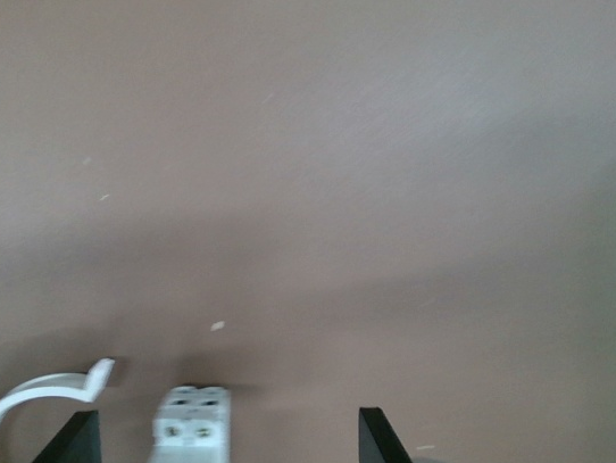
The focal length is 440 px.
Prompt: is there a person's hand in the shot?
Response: no, there isn't

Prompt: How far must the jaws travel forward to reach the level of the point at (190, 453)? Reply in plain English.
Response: The forward distance from the fingertips along the tool axis to the point at (190, 453) is 2.7 in.

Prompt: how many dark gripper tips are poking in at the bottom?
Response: two

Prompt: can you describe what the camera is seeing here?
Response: it's a mostly bare, brownish surface with soft shadows and a few little pale specks on it. along the bottom there's a white curved piece on the left, a white blocky part with small holes and what look like screws, and two dark gripper tips poking in.

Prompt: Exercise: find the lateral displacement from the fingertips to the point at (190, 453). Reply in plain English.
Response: The lateral move that lines the hand up with the point at (190, 453) is 1.0 in left.

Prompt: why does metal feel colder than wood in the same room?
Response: metal conducts heat away from your skin faster than wood does.

